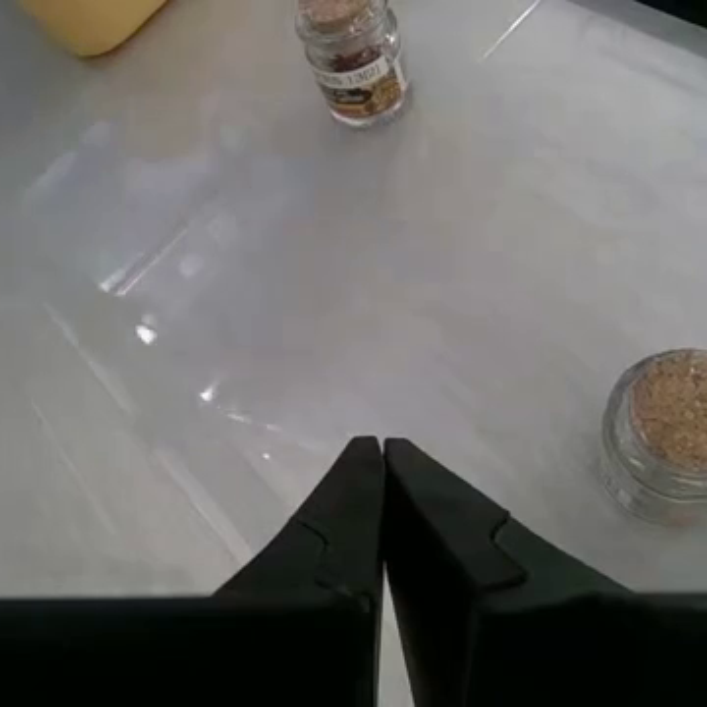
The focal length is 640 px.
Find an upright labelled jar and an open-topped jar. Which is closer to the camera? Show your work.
Upright labelled jar: pixel (354, 57), depth ≈ 26.7 cm
Open-topped jar: pixel (692, 431), depth ≈ 15.2 cm
Depths: 15.2 < 26.7
Closer to the camera: open-topped jar
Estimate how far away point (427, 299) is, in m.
0.26
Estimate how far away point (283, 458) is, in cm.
25.1
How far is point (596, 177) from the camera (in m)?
0.25
